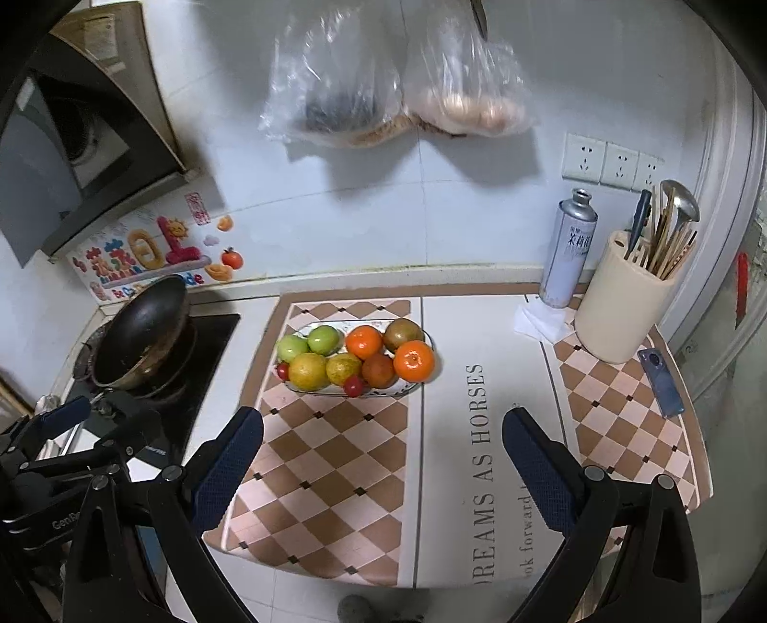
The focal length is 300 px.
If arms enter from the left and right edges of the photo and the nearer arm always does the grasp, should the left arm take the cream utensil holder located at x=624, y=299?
no
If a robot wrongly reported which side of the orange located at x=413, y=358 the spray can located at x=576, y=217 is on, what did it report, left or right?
left
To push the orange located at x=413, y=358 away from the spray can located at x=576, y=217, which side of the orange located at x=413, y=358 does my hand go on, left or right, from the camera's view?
right
